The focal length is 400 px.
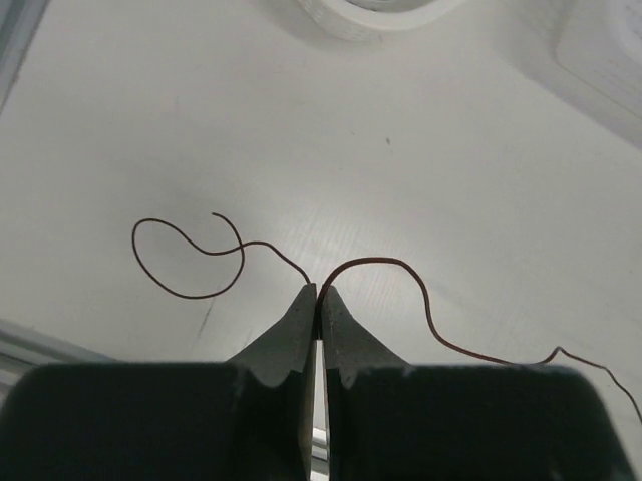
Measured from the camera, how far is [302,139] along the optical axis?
349 millimetres

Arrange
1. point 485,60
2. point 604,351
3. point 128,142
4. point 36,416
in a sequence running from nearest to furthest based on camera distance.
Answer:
point 36,416, point 128,142, point 485,60, point 604,351

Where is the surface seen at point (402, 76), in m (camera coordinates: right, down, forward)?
(0.085, -0.160, 0.355)

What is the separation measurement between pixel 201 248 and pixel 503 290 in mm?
299

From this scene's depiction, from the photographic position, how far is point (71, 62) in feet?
1.04

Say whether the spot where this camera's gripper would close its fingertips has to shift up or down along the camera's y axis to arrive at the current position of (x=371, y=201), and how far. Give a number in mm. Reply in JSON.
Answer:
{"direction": "up", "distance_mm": 62}

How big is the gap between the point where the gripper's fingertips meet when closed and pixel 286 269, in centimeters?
21.0

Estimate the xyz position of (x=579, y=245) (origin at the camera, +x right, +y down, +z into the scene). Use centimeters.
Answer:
(28.2, -0.6, 39.9)

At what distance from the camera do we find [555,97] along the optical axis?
37.8 centimetres

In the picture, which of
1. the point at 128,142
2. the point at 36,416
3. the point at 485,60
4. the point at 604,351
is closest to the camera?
the point at 36,416

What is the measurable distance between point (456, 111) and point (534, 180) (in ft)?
0.35

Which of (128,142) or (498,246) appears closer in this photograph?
(128,142)

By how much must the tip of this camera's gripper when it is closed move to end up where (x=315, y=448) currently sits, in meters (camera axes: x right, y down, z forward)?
(0.003, 0.027, -0.062)

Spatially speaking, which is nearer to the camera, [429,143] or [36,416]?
[36,416]

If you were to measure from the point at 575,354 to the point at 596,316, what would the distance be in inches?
1.85

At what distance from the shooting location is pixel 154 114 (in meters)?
0.33

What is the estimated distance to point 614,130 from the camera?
1.279ft

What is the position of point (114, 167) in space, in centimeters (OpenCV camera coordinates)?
(-16.4, -6.9, 32.8)

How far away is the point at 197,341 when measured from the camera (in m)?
0.35

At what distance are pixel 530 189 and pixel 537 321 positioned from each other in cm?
13.7

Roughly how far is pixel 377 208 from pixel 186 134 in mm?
182

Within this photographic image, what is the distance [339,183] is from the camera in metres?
0.36

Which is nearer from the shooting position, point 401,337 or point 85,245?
point 85,245

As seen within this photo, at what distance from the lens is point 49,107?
31.8 centimetres

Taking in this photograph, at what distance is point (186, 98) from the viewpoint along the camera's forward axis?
13.06 inches

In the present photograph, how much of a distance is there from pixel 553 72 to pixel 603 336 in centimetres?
28.3

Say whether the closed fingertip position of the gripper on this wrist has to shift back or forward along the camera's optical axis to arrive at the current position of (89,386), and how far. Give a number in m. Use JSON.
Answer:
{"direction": "back", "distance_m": 0.117}
